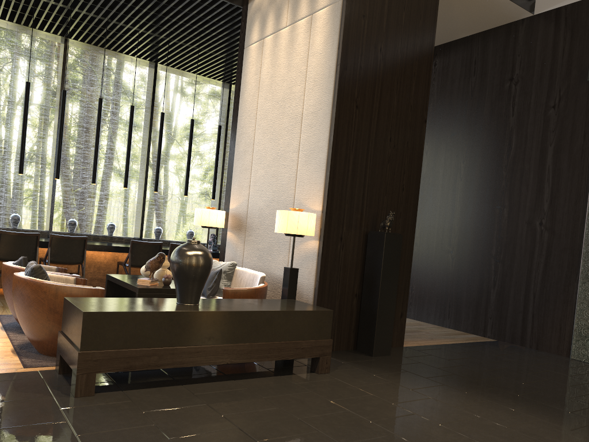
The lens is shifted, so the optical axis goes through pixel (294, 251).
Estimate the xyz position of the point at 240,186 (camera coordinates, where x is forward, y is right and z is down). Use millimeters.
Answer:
(6264, -662, -792)

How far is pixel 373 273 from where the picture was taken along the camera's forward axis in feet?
16.4

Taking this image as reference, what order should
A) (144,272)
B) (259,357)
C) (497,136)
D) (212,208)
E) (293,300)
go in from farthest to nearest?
(497,136), (212,208), (144,272), (293,300), (259,357)

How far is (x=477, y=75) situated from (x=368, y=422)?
5719 millimetres

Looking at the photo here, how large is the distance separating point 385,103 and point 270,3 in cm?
203

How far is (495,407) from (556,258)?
3095 mm

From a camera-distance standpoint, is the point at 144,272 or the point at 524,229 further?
the point at 524,229

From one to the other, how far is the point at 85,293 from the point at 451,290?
201 inches

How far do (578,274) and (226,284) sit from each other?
4.00 meters

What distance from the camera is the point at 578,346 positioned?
5.74 meters

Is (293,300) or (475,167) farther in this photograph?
(475,167)

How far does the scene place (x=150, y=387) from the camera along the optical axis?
3.36 m

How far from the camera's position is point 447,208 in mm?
7392

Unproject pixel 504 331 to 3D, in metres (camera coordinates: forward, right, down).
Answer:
(6.54, 2.69, 1.03)

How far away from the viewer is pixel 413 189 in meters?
5.47

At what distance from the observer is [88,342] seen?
10.1ft

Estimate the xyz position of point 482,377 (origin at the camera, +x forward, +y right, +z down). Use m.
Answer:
(4.50, 1.66, 1.12)

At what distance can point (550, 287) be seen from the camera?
6.09m

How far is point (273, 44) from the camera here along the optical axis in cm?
584

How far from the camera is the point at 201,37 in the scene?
780cm

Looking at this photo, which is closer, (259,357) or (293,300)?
(259,357)

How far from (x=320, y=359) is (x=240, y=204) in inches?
107

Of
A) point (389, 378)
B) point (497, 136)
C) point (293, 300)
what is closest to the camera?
point (389, 378)
